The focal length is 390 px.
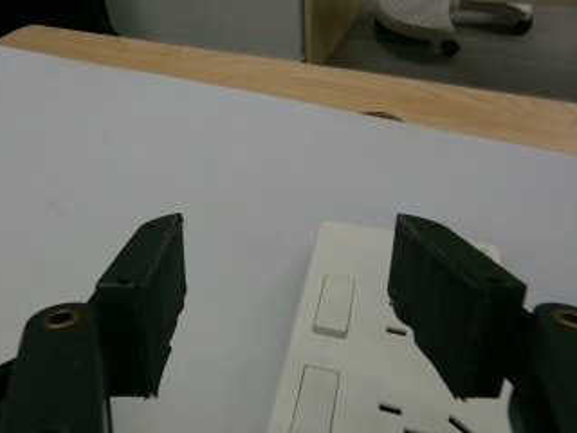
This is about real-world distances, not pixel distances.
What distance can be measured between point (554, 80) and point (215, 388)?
5.486 ft

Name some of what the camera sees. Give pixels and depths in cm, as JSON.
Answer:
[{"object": "strip", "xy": [341, 359], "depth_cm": 15.7}]

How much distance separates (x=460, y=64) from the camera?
5.076ft

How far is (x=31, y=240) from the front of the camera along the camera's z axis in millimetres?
238

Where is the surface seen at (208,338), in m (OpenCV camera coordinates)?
(-0.040, 0.060, 0.191)

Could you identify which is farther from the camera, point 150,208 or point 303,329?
point 150,208

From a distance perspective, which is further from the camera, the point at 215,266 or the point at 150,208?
the point at 150,208

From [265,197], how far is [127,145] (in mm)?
130

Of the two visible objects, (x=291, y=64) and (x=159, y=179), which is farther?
(x=291, y=64)

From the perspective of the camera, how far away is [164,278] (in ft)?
0.258

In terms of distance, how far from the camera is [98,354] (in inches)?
2.20

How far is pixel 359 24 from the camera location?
1836mm

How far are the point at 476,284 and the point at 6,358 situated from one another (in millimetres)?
218

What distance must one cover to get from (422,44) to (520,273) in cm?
169.9

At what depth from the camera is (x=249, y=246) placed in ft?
0.749

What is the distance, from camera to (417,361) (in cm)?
15.6

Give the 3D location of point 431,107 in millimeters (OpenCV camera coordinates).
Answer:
(120, -93, 343)

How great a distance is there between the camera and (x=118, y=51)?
459mm
